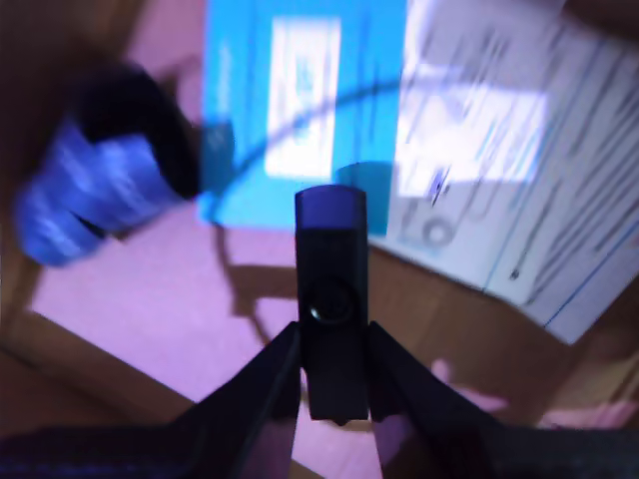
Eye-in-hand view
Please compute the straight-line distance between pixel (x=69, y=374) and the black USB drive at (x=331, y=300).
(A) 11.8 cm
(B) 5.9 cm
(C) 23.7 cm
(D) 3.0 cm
A
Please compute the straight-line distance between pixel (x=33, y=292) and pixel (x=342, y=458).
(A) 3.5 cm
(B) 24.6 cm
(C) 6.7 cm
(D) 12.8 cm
D
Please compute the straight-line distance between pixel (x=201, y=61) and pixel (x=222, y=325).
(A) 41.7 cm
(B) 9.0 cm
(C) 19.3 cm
B
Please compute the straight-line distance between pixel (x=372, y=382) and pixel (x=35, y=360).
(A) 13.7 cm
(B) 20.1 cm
A
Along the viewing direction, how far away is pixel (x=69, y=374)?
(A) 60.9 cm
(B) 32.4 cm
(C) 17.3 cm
C
